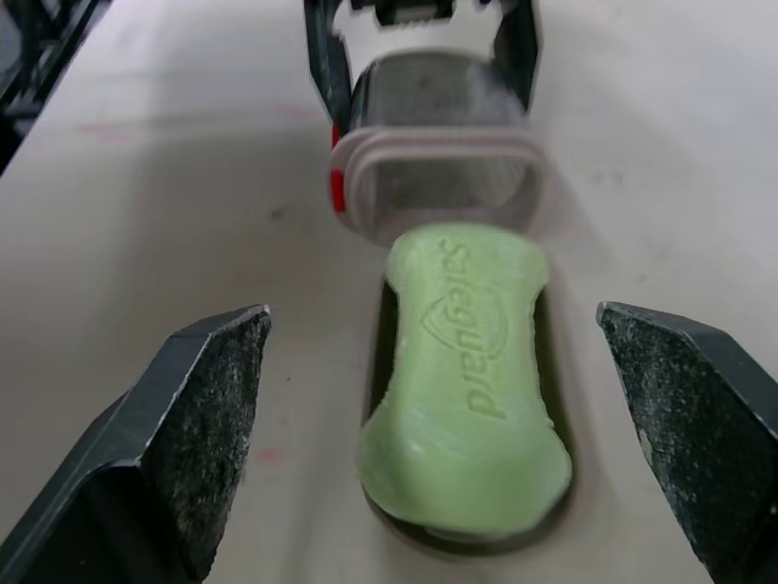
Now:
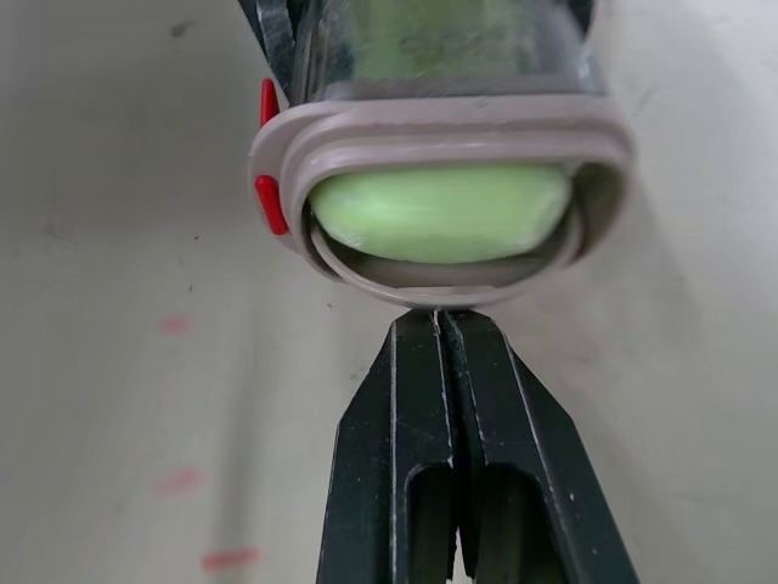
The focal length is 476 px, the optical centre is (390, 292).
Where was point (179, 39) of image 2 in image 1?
[268, 222]
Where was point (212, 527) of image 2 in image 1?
out of view
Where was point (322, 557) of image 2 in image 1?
on the gripper
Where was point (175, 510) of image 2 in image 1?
out of view
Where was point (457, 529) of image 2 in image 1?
on the gripper
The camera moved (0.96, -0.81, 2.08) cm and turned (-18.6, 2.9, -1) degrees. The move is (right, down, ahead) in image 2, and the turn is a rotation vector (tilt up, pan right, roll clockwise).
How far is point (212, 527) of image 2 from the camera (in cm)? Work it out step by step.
In image 1: out of view, so can't triangulate
Depth ~ 9.9 cm
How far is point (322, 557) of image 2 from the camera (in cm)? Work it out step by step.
In image 1: it moves with the camera, so can't triangulate
Depth ~ 5.2 cm
